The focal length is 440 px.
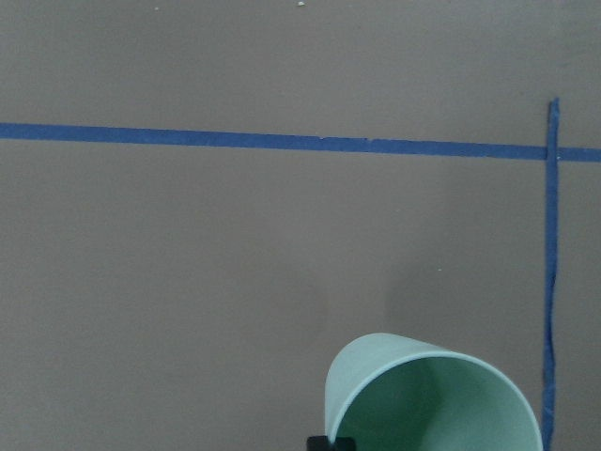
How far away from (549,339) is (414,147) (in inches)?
6.39

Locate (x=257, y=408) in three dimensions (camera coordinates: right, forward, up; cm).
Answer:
(-2.8, 27.9, -11.5)

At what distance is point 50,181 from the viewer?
0.271 meters

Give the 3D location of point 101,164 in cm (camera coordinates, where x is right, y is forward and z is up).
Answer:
(-12.5, 27.5, 4.0)

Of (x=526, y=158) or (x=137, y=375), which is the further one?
(x=526, y=158)

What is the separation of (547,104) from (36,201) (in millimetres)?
347

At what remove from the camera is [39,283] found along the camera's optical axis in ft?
0.883

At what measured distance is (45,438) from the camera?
267mm

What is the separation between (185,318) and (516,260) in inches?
8.87

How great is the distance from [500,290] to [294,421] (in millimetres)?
163

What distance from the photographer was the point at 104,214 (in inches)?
10.80

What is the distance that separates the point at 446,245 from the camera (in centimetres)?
29.5

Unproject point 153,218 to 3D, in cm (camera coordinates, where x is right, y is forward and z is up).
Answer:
(-9.3, 27.7, 0.6)

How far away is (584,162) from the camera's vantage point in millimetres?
308

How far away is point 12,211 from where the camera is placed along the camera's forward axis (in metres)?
0.269

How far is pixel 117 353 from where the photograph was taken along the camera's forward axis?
0.894 feet

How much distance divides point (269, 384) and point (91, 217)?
0.154 meters

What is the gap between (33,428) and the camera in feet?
0.874

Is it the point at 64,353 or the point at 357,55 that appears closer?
the point at 64,353

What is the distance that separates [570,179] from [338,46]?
18.7 centimetres

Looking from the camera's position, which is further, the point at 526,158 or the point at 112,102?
the point at 526,158
